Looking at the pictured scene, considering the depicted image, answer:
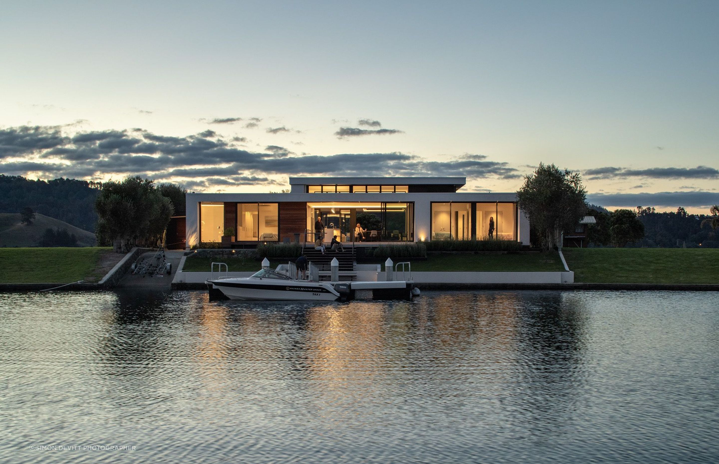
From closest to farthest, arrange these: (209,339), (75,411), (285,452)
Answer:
1. (285,452)
2. (75,411)
3. (209,339)

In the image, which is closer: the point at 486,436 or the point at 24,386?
the point at 486,436

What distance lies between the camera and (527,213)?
36938 millimetres

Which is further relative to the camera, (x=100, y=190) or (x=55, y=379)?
(x=100, y=190)

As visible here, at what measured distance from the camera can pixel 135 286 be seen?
29750 millimetres

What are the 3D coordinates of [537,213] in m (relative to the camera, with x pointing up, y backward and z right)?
(1.13, -35.69, 10.95)

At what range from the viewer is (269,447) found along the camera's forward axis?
7027 millimetres

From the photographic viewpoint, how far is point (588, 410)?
8531mm

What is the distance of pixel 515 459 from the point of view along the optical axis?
6.71 metres

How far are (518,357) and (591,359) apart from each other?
1.48 m

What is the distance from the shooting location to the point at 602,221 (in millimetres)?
77812

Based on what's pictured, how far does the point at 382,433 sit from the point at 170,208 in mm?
39989

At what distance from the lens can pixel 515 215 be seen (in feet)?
129

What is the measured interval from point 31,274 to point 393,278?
62.7ft

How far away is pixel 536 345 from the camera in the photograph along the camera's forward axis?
13.6 meters

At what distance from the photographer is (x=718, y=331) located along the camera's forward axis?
15633 mm

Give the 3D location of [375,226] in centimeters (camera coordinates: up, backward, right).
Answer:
(38, -4069, 115)

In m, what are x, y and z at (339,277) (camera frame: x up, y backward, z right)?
(-2.24, -28.86, -0.98)

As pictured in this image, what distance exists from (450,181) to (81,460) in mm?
39460

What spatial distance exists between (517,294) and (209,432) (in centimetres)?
1943

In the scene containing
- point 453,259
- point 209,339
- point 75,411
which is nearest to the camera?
point 75,411

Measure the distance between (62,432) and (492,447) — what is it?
553cm
